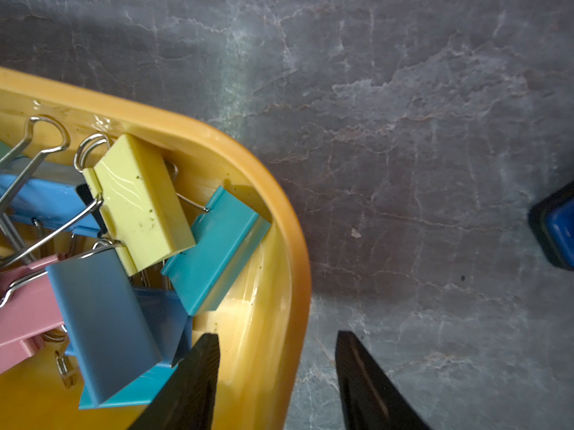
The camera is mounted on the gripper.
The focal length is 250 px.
**If a horizontal line swept down the image from its top edge, which would it touch first, the pink clip at pixel column 3, row 341 or the blue clip at pixel column 230, row 230?**
the blue clip

**If you packed items into a bag while scanning the picture left to right, would the pink clip at pixel column 3, row 341 go in after the blue clip at pixel column 230, row 230?**
no

**Going sideways from the left border of the picture to the blue clip at pixel column 230, row 230, would the path cross the pink clip at pixel column 3, row 341's horizontal position?**
yes

**If y coordinates were measured upward from the bottom edge of the photo, which of the pink clip at pixel column 3, row 341 or the blue clip at pixel column 230, row 230 would have the smaller y?**
the pink clip

